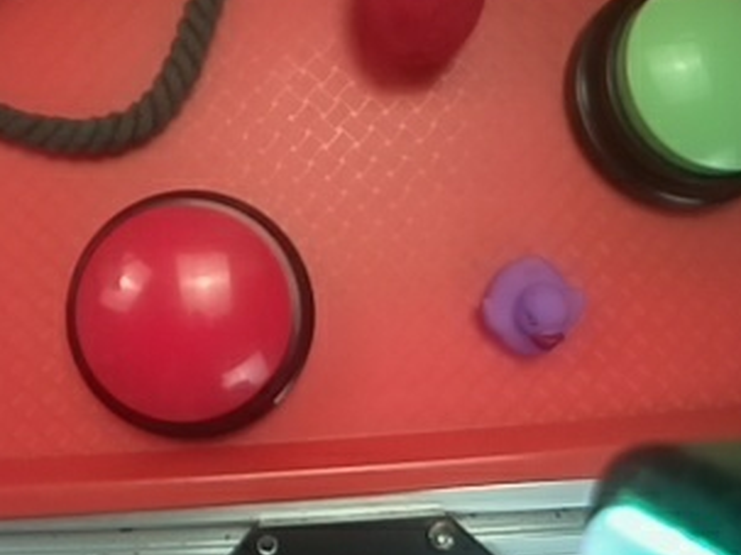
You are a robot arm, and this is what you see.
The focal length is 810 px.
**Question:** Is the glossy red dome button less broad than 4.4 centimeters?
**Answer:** no

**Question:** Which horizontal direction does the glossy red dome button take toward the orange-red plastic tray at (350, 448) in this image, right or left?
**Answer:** right

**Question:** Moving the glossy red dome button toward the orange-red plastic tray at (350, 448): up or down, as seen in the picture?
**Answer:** down

